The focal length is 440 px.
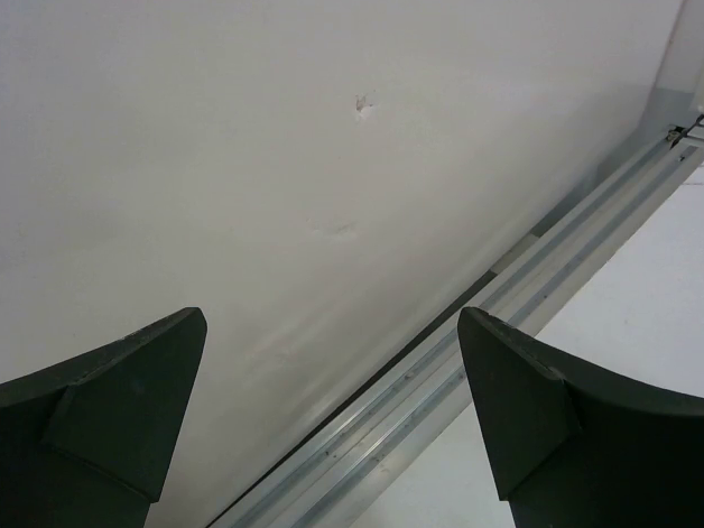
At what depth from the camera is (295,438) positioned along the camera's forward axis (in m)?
0.307

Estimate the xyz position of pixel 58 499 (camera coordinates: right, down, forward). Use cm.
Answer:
(-5.2, 4.2, 7.5)

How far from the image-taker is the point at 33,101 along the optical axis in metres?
0.147

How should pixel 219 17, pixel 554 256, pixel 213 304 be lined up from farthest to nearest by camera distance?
1. pixel 554 256
2. pixel 213 304
3. pixel 219 17

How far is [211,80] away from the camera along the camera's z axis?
0.184m

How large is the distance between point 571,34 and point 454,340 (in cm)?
27.1

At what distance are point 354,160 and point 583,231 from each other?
22.9 centimetres

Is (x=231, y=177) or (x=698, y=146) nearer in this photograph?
(x=231, y=177)

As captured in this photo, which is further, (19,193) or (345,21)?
(345,21)

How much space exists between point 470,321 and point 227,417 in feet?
0.665

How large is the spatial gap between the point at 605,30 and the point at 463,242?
0.765 feet

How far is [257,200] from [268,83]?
57mm

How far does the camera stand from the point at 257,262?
9.70 inches

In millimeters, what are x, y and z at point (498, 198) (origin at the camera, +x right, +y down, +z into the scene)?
(132, -59, 398)

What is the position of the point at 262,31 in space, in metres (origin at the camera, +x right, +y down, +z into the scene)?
(-0.039, -0.101, 0.190)

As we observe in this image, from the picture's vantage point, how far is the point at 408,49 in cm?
25.2

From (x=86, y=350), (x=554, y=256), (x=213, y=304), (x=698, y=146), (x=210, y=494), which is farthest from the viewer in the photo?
(x=698, y=146)

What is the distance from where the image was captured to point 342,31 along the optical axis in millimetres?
217

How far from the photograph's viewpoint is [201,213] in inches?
8.26

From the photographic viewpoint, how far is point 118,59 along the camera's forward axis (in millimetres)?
158

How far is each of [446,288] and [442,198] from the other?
0.083 metres

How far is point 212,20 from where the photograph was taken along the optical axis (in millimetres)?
174

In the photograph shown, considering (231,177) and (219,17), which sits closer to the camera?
(219,17)
